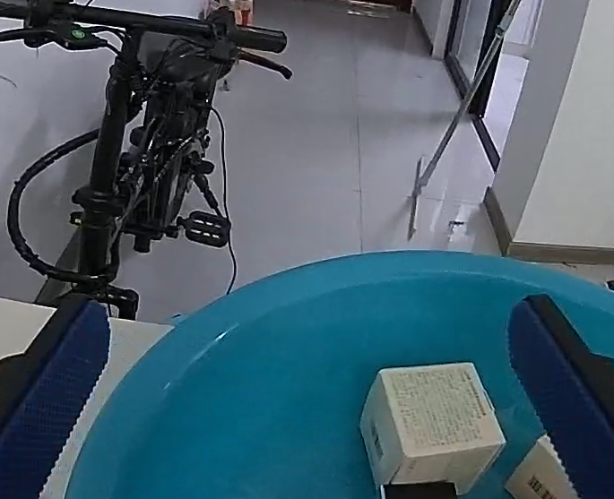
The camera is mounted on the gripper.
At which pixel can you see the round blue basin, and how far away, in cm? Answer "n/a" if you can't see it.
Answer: column 221, row 439, 26.1 cm
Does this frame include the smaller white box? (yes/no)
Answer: Yes
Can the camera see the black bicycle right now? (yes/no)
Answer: Yes
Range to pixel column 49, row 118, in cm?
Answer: ~117.7 cm
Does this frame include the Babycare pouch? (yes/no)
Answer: No
